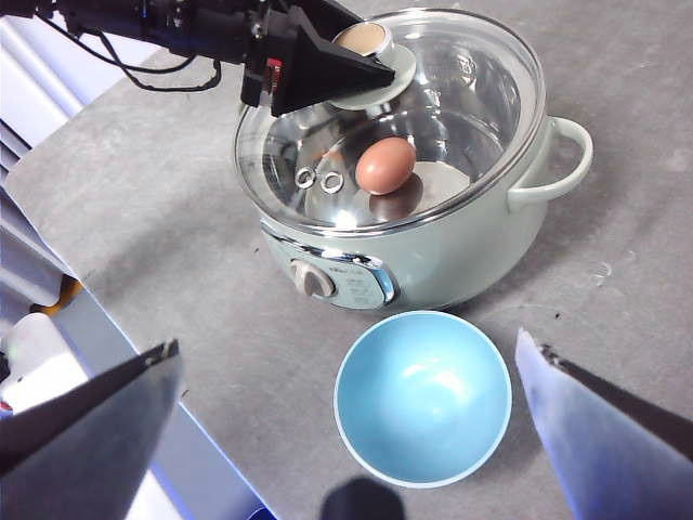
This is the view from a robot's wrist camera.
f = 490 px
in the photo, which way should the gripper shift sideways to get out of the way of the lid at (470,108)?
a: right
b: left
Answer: b
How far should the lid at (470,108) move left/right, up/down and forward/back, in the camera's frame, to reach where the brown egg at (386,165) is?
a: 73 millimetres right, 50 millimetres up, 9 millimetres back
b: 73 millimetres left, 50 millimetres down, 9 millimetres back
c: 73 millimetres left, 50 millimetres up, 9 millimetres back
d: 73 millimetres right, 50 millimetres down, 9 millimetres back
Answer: b
